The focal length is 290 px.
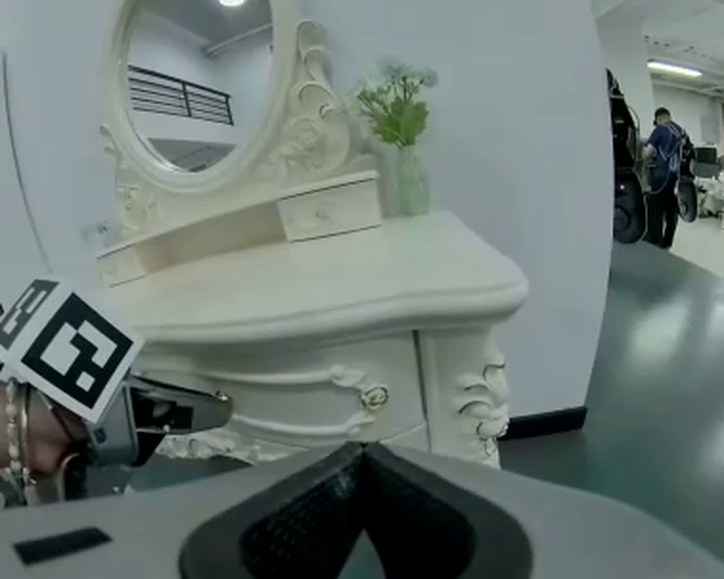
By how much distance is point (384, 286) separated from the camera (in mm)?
222

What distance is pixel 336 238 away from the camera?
1.505 ft

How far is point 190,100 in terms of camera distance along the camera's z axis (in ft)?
1.87

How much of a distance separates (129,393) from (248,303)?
0.405 feet

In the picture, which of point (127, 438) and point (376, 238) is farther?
point (376, 238)

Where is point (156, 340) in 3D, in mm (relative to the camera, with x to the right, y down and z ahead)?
(-205, 49, 248)

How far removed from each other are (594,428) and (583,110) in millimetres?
930

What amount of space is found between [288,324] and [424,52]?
577mm

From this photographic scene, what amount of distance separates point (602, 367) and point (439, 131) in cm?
113.8

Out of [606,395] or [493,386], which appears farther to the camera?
[606,395]

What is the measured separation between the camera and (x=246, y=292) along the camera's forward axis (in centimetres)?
29.1

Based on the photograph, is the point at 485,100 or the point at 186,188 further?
the point at 186,188

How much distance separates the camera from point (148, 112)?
0.58 meters

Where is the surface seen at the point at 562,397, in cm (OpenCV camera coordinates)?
(60.3, 32.2, 72.6)

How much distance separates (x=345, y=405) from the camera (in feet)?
0.81

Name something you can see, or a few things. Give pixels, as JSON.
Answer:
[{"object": "oval mirror", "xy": [190, 50]}]

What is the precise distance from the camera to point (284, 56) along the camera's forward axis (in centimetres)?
46.8

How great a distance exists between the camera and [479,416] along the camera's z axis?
247 millimetres
